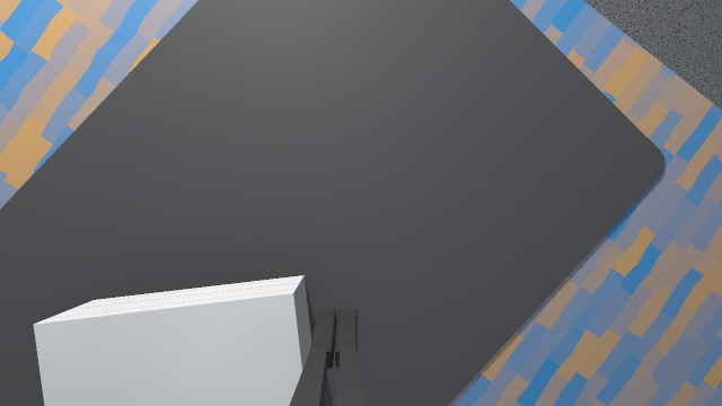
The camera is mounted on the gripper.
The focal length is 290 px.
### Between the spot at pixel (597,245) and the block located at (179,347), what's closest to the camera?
The block located at (179,347)

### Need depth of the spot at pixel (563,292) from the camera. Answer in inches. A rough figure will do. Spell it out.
Six inches

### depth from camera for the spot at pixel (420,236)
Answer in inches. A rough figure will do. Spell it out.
Six inches

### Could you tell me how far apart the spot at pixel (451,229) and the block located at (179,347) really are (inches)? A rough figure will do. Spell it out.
Six inches

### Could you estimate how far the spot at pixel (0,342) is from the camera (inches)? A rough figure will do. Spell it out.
Six inches

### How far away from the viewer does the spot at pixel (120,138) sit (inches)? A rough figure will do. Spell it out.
Six inches

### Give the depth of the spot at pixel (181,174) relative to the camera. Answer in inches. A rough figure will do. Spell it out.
Six inches

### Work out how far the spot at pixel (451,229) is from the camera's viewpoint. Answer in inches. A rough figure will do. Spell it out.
Six inches

